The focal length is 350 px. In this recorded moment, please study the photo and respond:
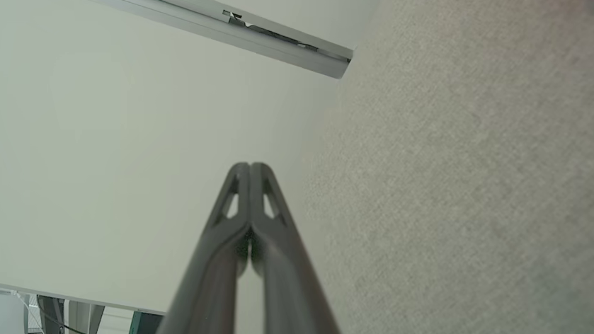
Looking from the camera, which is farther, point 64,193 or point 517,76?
point 64,193

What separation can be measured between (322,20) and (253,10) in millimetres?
127

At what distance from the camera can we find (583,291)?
13.5cm

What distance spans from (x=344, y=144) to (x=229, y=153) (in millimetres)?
501

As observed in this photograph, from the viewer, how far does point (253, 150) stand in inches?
31.30

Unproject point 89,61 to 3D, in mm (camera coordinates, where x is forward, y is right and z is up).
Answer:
(621, -402, 206)

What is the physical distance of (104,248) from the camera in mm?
957

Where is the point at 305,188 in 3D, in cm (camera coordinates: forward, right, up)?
(40.0, 0.9, -2.4)

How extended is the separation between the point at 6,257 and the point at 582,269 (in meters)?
1.287

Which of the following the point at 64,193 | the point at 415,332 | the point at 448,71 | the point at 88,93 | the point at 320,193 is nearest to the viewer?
the point at 415,332

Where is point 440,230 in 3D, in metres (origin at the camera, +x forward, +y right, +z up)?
(0.199, 0.077, -0.034)

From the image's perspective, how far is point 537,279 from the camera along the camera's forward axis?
0.491ft

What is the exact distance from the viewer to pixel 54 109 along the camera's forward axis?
673mm

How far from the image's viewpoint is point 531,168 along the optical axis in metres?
0.162

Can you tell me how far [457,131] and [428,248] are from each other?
0.068m

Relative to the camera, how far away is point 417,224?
0.216 meters

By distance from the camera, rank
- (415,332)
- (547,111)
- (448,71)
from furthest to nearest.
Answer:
(448,71) → (415,332) → (547,111)

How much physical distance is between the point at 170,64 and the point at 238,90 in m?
0.141

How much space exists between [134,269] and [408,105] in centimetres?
103.8

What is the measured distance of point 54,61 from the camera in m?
0.613

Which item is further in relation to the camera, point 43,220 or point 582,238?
point 43,220

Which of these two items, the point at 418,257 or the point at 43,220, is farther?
the point at 43,220

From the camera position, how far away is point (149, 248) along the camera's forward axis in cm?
97.6
